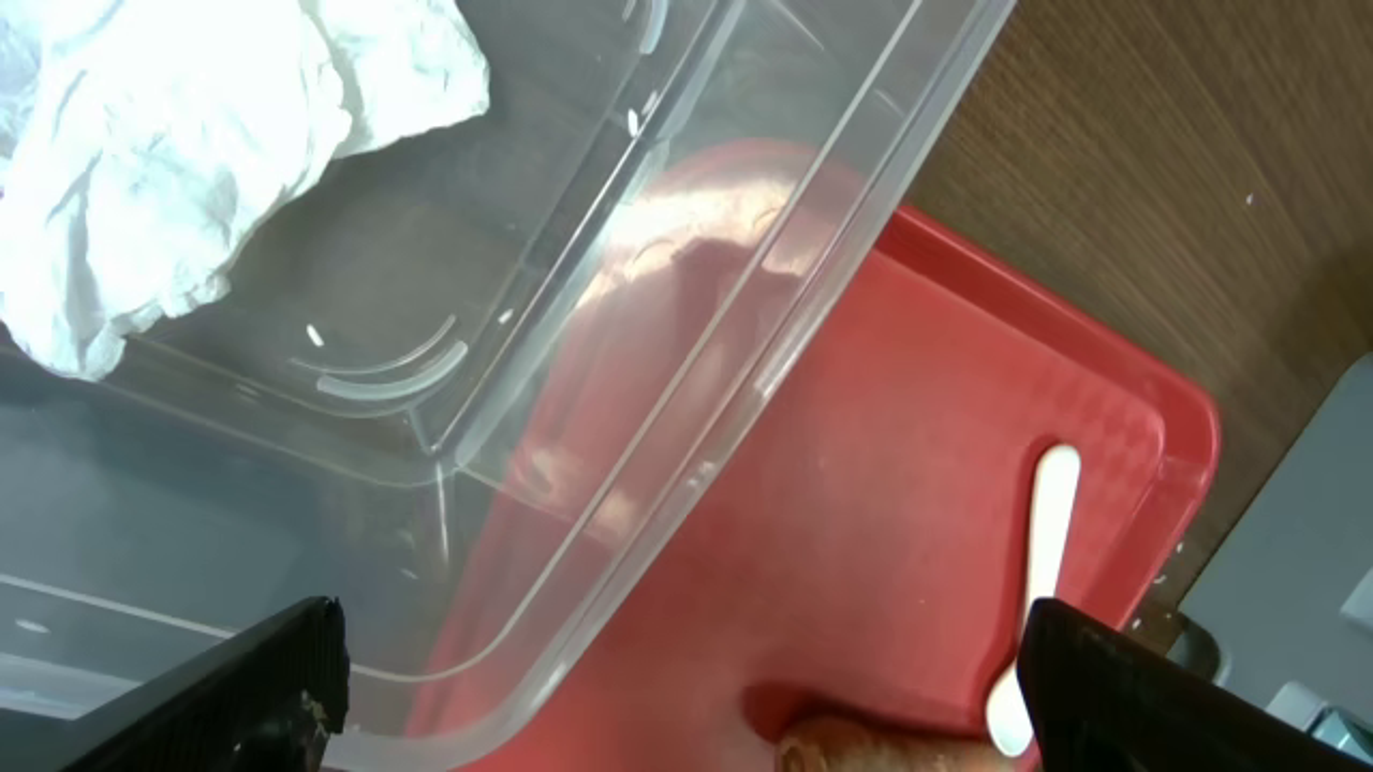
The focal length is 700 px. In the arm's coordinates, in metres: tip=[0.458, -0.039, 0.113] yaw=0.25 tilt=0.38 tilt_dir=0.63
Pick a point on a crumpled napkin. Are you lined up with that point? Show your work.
Crumpled napkin: at (192, 151)
Spot straight below the gripper: (644, 568)
Gap right in the image: about -0.068 m
Gap up in the image: about 0.063 m
Image right, in the arm's axes = (cos(yaw), sin(yaw)) = (cos(0.25), sin(0.25)) = (0.969, 0.247)
Image up, in the arm's axes = (-sin(yaw), cos(yaw)) = (-0.247, 0.969)
Move = gap right * image right + gap up * image up = -0.068 * (0.969, 0.247) + 0.063 * (-0.247, 0.969) = (-0.081, 0.044) m
New position = tip + move = (0.458, -0.039) + (-0.081, 0.044) = (0.377, 0.005) m
Length of the move = sqrt((-0.081)^2 + 0.044^2) = 0.092 m
Lined up (within 0.02 m)? 0.092 >= 0.02, so no
